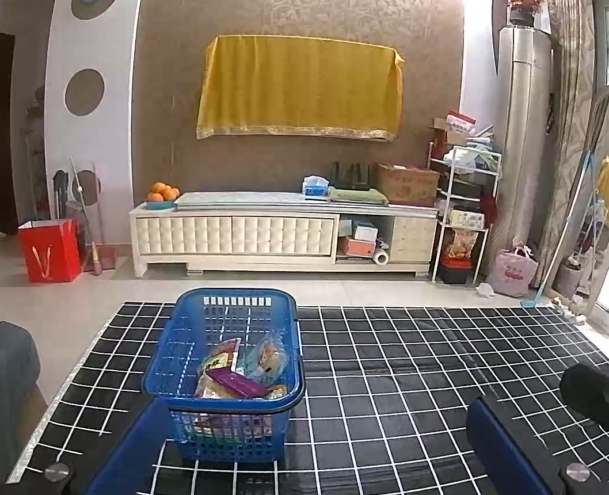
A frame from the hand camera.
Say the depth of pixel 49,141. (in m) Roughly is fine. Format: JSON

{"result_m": 1.9}

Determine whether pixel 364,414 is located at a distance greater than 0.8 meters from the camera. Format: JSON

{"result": false}

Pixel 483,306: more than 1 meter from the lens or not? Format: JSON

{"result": true}

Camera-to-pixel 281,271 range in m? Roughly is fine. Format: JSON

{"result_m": 2.0}

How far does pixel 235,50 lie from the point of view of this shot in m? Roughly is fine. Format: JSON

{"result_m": 1.8}

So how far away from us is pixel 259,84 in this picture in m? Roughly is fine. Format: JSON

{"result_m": 1.9}

